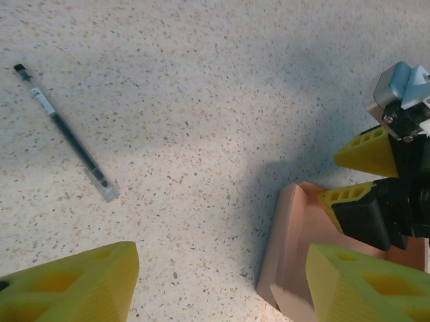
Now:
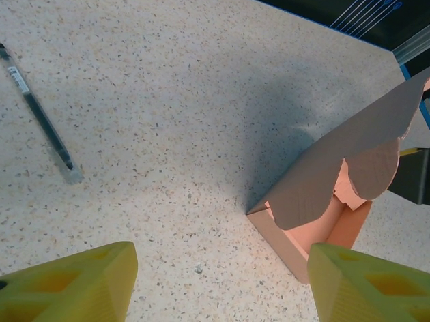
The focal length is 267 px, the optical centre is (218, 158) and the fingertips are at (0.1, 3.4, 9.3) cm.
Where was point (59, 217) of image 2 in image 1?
[102, 235]
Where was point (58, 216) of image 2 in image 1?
[101, 235]
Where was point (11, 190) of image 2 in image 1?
[55, 215]
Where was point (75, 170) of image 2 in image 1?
[110, 187]
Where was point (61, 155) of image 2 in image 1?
[94, 174]
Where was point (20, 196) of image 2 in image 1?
[65, 220]
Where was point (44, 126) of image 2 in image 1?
[74, 145]
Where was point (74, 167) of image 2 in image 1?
[108, 185]
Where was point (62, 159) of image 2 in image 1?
[96, 178]
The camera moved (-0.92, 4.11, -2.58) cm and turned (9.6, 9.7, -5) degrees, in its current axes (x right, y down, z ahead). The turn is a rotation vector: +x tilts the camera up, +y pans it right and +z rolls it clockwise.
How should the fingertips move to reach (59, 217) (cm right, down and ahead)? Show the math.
Match in image 1: (102, 235)
Lens distortion: small
Corrected for the turn = (102, 235) rotated by (-9.6, -9.7, 5) degrees = (23, 283)
Parallax in y = 283 - 217 = 66 px
Pixels from centre = 283 - 158 = 125 px
Depth = (focal length · move down - pixels from centre · move ahead) / parallax = (267 · 4.11 - 125 · (-2.58)) / 66 = (1097.37 - (-322.5)) / 66 = 1419.87 / 66 = 21.5 cm
Right of the camera ≈ -13.0 cm
Down from the camera ≈ 4.8 cm
Offset = (right, down, depth) - fingertips = (-13.0, 4.8, 21.5) - (0.1, 3.4, 9.3) = (-13.1, 1.4, 12.2) cm
Would closing now pinch that exact spot? no
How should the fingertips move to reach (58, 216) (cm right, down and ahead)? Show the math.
Match in image 1: (101, 235)
Lens distortion: small
Corrected for the turn = (101, 235) rotated by (-9.6, -9.7, 5) degrees = (22, 283)
Parallax in y = 283 - 216 = 67 px
Pixels from centre = 283 - 158 = 125 px
Depth = (focal length · move down - pixels from centre · move ahead) / parallax = (267 · 4.11 - 125 · (-2.58)) / 67 = (1097.37 - (-322.5)) / 67 = 1419.87 / 67 = 21.2 cm
Right of the camera ≈ -12.9 cm
Down from the camera ≈ 4.7 cm
Offset = (right, down, depth) - fingertips = (-12.9, 4.7, 21.2) - (0.1, 3.4, 9.3) = (-13.0, 1.3, 11.9) cm
Would closing now pinch that exact spot? no
